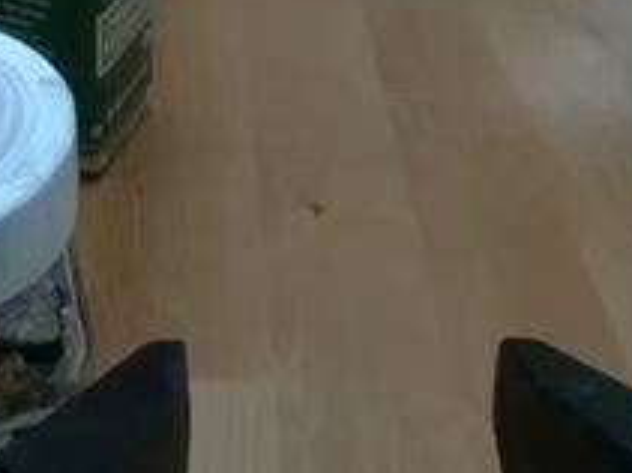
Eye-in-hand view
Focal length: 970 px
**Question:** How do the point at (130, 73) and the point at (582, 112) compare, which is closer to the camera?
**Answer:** Closer: the point at (130, 73)

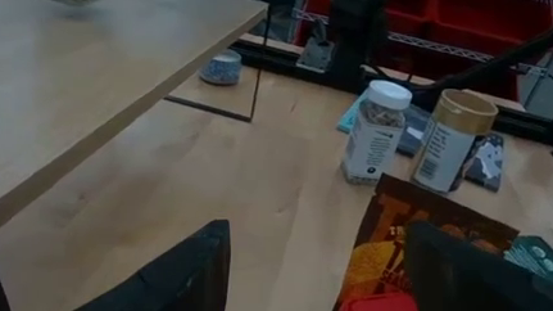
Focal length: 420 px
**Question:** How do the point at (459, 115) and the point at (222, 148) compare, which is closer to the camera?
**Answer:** Closer: the point at (459, 115)

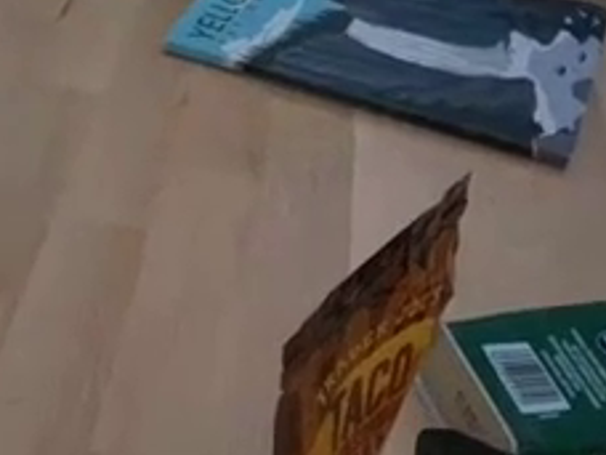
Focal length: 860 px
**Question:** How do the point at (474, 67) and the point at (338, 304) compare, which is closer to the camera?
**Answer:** Closer: the point at (338, 304)

